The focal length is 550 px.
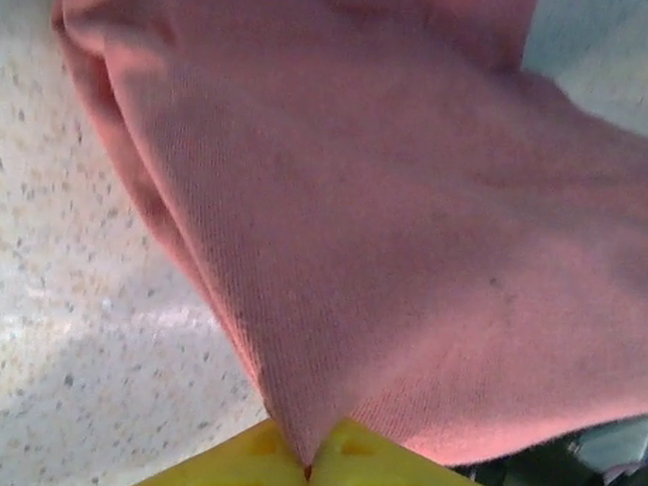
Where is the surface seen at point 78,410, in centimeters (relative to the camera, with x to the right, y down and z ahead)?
(-10.4, 7.1, 22.6)

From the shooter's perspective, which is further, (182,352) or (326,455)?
(182,352)

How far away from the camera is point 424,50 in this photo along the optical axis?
0.263 metres

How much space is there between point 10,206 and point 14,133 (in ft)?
0.086

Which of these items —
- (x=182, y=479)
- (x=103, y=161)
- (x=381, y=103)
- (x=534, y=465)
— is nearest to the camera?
(x=182, y=479)

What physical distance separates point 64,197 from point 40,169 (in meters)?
0.013

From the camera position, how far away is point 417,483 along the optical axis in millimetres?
70

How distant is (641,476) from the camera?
376 mm

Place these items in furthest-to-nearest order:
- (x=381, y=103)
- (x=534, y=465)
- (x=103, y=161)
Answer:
(x=534, y=465), (x=381, y=103), (x=103, y=161)

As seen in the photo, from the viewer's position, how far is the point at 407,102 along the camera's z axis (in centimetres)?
24.1

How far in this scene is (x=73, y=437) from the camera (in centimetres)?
22.9

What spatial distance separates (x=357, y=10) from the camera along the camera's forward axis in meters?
0.248

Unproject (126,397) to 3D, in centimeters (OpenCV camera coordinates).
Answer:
(-8.8, 6.9, 23.8)

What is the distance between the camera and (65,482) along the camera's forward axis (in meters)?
0.231

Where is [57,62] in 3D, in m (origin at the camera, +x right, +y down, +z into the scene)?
(-0.093, -0.063, 0.187)

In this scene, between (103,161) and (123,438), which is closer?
(103,161)

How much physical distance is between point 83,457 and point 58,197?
116mm

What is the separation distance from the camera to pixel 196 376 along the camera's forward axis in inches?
10.10

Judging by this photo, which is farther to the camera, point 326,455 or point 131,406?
point 131,406

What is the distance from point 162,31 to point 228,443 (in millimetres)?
154

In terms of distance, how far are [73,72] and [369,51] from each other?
0.122 metres

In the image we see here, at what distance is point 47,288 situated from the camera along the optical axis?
20.6 cm

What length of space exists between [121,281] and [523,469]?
1.120ft
